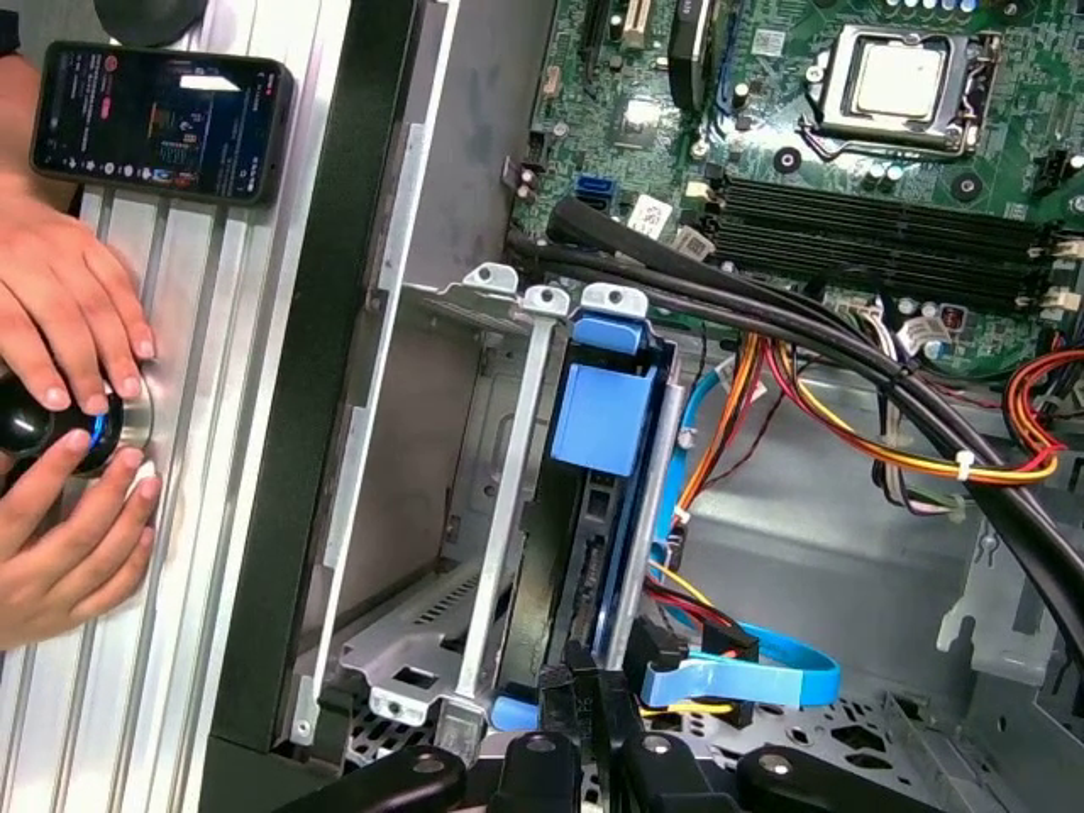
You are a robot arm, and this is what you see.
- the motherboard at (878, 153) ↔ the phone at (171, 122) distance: 36.9 centimeters.
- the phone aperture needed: 7.8 centimeters.
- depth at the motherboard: 29.1 centimeters.
